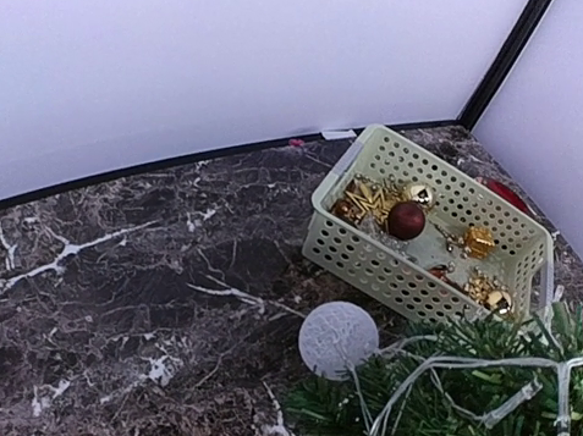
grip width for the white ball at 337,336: 5.0 cm
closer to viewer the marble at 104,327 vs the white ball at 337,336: the white ball
